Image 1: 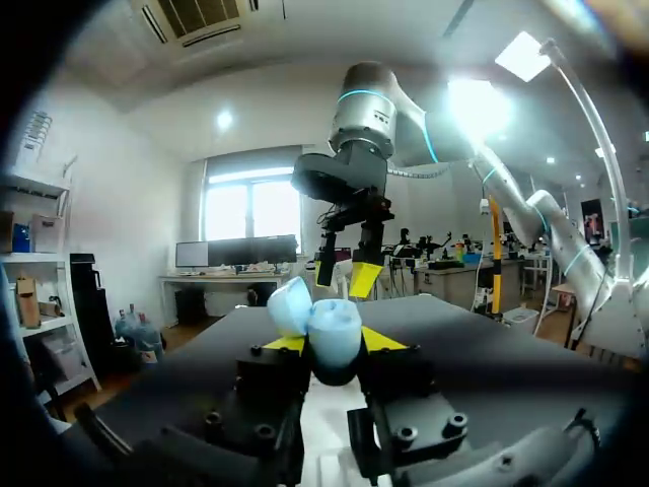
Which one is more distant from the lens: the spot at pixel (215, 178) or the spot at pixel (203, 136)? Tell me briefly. The spot at pixel (215, 178).
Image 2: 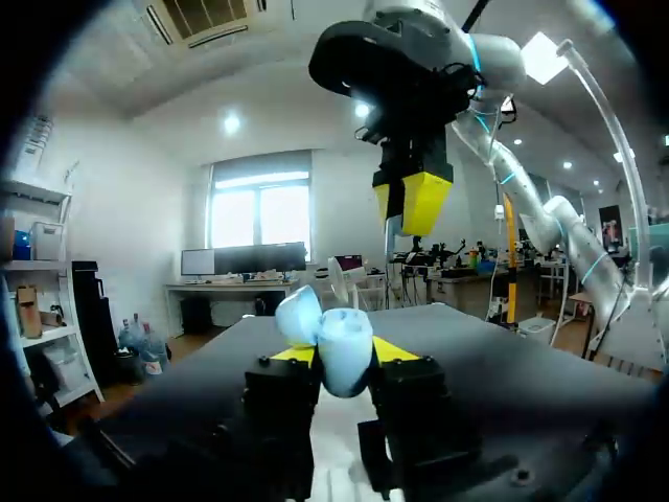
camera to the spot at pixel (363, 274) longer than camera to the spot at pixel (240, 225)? no
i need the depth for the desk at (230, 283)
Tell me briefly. About 6.8 ft.
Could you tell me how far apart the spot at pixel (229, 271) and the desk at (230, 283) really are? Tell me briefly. Somewhere around 1.3 ft.
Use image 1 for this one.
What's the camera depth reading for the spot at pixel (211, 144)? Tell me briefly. 7.8 ft, roughly.
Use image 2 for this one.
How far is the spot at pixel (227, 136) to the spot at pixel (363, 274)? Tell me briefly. 7.8 ft or so.
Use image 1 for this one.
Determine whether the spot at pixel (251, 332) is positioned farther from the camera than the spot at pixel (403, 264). no
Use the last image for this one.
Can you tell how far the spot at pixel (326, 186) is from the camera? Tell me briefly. Roughly 9.4 ft from the viewpoint.
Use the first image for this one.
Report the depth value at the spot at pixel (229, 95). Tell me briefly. Close to 5.2 ft.
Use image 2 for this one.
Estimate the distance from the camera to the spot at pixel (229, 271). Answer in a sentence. I'd say 7.9 ft.
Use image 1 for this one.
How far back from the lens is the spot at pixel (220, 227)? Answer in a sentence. Its depth is about 9.4 ft.
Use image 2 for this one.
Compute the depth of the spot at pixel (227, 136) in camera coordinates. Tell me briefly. 7.2 ft.
